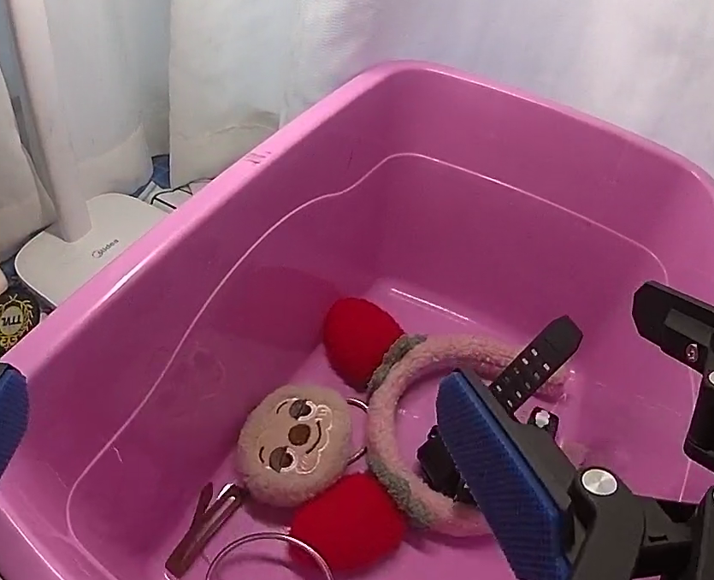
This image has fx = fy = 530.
Is the distance from the camera to the spot at pixel (x=563, y=312) greater than the distance to the spot at pixel (x=499, y=381)? True or false?
true
Depth to the spot at pixel (x=138, y=233), please.
about 0.417 m
Where along the depth axis is the spot at pixel (x=265, y=356), counting from the camera?
about 0.300 m
need distance the spot at pixel (x=265, y=356) to the spot at pixel (x=309, y=336)
about 0.055 m
Give me the range from the camera to the spot at pixel (x=471, y=51).
about 0.329 m
